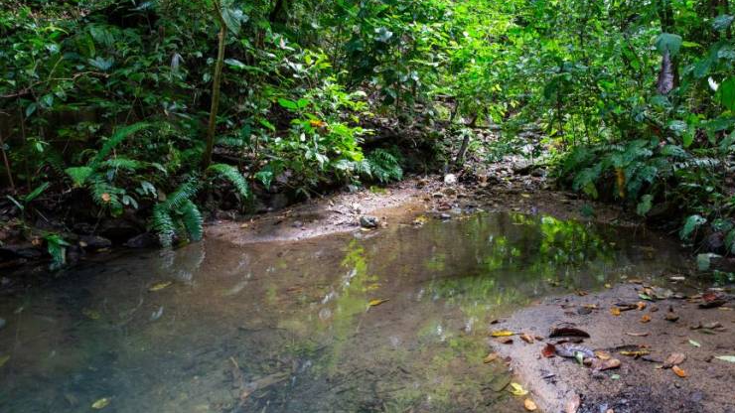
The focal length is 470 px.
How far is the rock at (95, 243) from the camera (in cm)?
420.3
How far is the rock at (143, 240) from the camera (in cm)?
437.9
